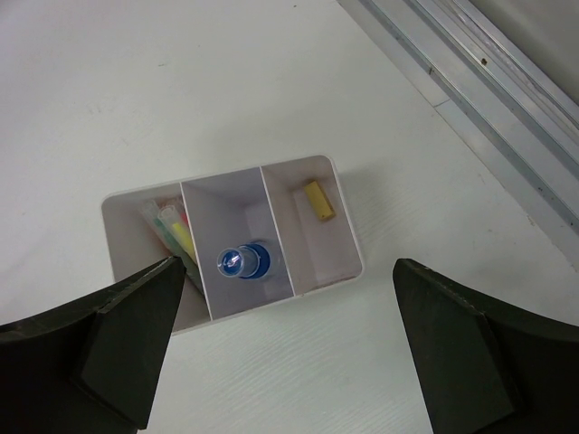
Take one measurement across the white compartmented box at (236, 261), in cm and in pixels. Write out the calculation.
Physical size ≈ 10.1 cm
Edges: (218, 174), (247, 310)
Size in pixels = √((247 - 218)² + (310 - 174)²) = 139 px
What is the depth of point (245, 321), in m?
0.331
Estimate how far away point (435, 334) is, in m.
0.106
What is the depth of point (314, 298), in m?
0.317
